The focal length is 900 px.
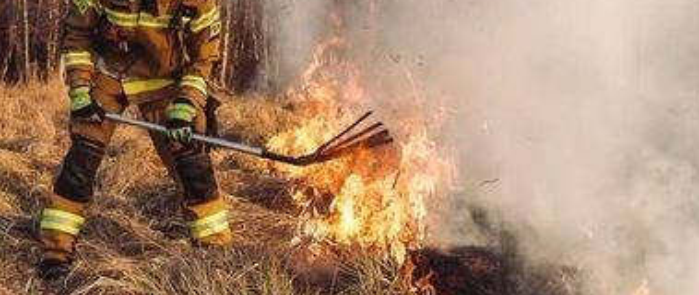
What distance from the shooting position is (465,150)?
5777 mm

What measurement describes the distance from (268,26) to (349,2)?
5.31 feet

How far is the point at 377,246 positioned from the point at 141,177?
2.25m

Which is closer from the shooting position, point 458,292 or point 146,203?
point 458,292

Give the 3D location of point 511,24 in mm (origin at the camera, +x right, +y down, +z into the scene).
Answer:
(1219, -922, 6704)

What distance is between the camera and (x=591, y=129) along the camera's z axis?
19.9 ft

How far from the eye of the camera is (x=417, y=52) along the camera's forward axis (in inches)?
327

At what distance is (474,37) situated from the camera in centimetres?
728

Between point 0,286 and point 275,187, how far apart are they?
2.33m

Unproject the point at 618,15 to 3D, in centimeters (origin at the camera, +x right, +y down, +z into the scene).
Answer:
(194, -95, 636)

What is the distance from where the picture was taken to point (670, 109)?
27.6 feet

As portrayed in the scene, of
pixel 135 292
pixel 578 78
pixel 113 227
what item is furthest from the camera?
pixel 578 78

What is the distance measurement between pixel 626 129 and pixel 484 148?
1.26 metres

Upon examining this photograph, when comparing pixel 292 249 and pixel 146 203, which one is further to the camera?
pixel 146 203

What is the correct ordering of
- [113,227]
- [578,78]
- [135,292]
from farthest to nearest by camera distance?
1. [578,78]
2. [113,227]
3. [135,292]

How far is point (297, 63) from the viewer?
13893 millimetres

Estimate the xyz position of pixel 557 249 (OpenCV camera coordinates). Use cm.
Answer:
(102, 50, 438)

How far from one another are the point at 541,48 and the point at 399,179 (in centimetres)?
240

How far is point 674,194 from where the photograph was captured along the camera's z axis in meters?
5.35

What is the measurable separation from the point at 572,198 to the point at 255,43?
9.60 m

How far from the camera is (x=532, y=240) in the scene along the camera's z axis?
455cm

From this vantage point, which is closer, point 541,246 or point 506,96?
point 541,246

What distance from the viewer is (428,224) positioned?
4.67 m
